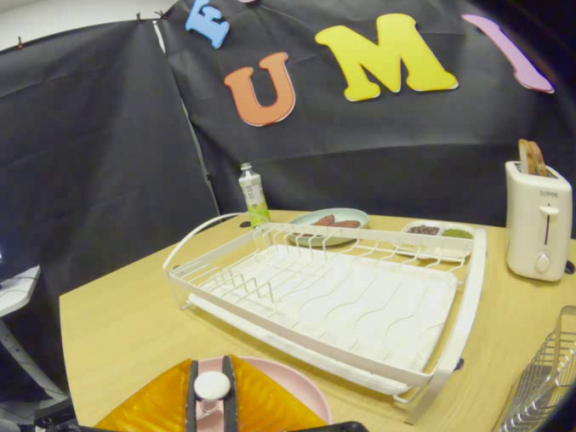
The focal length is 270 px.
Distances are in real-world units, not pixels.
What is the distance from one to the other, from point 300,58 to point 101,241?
109.1 cm

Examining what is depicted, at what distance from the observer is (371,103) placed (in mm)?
696

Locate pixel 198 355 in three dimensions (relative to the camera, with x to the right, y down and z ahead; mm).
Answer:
(-100, 192, 277)

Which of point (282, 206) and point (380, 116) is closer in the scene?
point (380, 116)

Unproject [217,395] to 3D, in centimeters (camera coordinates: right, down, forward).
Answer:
(-2.3, 7.9, 8.2)

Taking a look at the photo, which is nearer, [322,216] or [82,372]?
[82,372]

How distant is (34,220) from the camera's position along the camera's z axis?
2.368 feet

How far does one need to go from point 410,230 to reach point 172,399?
62.0cm

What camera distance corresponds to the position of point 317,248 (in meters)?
0.57

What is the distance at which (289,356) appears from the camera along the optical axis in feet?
0.86

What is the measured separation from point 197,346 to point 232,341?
4.6 centimetres

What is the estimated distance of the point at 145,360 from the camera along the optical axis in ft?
0.86

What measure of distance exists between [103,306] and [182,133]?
0.98 metres

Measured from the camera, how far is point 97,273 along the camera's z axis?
900 mm

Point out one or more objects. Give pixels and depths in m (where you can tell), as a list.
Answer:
- empty white dish rack [340,298]: 0.366 m
- table [111,323]: 0.351 m
- white spoon [211,385]: 0.085 m
- pink plate [302,395]

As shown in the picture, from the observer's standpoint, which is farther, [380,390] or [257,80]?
[257,80]

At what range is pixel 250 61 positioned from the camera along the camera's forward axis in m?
0.86

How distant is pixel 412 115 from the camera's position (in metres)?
0.63
